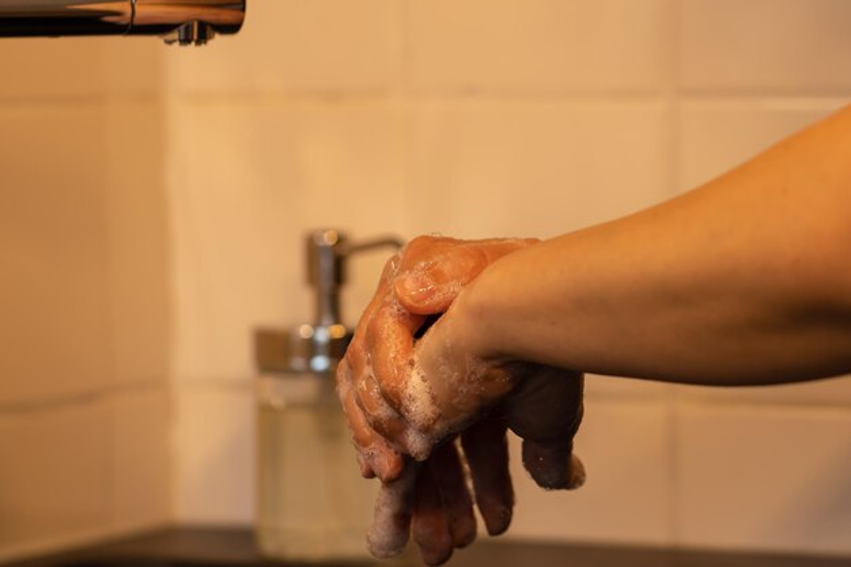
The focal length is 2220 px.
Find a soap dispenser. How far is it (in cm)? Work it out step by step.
Position in the image: (311, 423)
Edges: (306, 559), (320, 230)
Apparent span = √((320 − 306)² + (559 − 230)²) = 329 px
Actual span ≈ 17.5 cm
Depth = focal length × actual span / apparent span = 2220 × 17.5 / 329 = 118.1 cm
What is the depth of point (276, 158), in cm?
122.1
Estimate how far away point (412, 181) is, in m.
1.20
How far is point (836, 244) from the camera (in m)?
0.72
